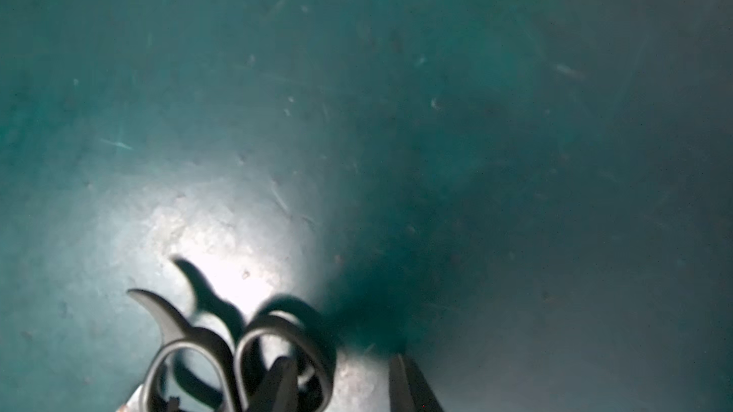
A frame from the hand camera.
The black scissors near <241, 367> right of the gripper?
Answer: No
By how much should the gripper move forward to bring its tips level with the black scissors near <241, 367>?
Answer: Around 5 mm
